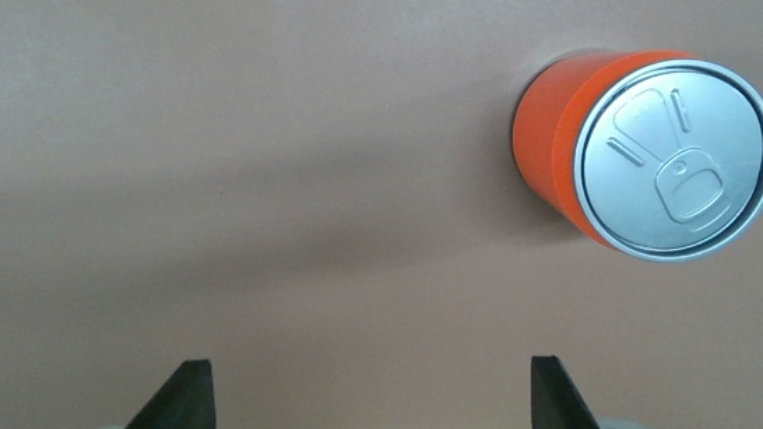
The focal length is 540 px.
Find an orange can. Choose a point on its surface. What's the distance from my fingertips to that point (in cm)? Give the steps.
Where the fingertips would meet: pixel (373, 365), depth ~ 16.4 cm
Orange can: pixel (649, 146), depth ~ 42.7 cm
Forward = object depth - fingertip depth = 42.7 - 16.4 = 26.3 cm
Right of the fingertips ~ 20.1 cm
Down from the fingertips ~ -7.8 cm
Total distance = sqrt(forward**2 + right**2 + down**2) = sqrt(26.3**2 + 20.1**2 + (-7.8)**2) = 34.0 cm
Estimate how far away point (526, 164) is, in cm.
56.3
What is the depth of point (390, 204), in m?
0.639
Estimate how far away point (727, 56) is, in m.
0.607
